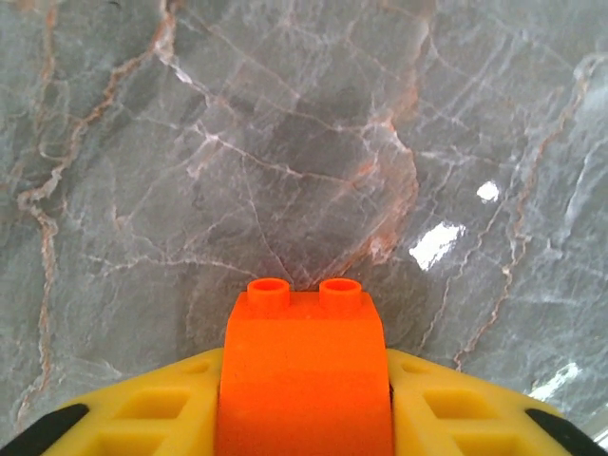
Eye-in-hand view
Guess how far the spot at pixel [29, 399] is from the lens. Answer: I'd say 9.8 cm.
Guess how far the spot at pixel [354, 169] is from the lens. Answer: I'd say 8.5 cm.
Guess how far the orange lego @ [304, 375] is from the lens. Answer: I'd say 7.0 cm.
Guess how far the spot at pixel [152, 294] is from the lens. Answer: I'd say 9.2 cm.
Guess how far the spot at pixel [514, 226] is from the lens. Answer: I'd say 8.8 cm.
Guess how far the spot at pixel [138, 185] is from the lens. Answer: I'd say 8.6 cm.
